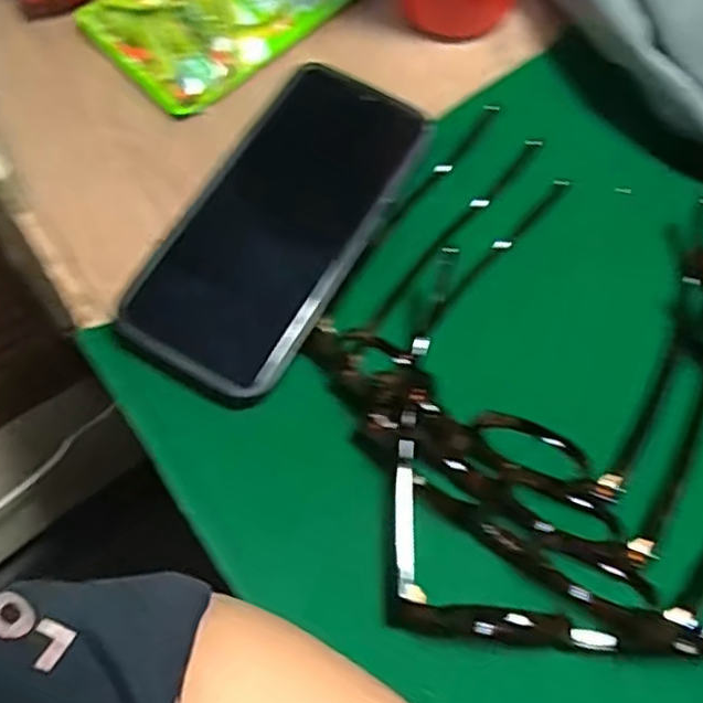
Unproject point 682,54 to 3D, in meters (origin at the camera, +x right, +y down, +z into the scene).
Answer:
(0.148, -0.133, 0.305)

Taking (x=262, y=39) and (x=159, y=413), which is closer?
(x=159, y=413)

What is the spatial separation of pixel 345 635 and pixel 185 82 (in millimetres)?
282

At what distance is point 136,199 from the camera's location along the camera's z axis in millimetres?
355

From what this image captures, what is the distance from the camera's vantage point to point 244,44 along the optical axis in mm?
375

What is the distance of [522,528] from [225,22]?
304 mm

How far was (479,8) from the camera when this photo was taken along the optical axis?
370 mm

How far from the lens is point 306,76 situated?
346mm

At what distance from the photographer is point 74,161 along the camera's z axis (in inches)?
14.27

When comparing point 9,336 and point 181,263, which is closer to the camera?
point 181,263

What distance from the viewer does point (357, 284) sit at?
31.6cm

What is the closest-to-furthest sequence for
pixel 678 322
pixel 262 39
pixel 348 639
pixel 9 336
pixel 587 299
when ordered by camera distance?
pixel 348 639 < pixel 678 322 < pixel 587 299 < pixel 262 39 < pixel 9 336

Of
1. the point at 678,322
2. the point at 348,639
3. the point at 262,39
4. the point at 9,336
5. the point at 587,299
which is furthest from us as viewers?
the point at 9,336

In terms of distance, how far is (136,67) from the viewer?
376mm

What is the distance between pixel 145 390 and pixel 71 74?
0.196m

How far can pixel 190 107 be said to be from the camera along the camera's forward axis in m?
0.366

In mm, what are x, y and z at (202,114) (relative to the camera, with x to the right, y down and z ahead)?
(-79, -125, 366)

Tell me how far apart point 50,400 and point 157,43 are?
57.3 centimetres

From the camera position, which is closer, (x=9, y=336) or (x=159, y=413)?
(x=159, y=413)

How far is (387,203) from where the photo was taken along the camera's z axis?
0.327 metres

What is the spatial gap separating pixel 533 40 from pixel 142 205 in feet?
0.748

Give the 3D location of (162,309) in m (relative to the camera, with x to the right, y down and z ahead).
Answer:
(-0.082, -0.019, 0.307)

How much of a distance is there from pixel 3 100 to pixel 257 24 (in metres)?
0.144
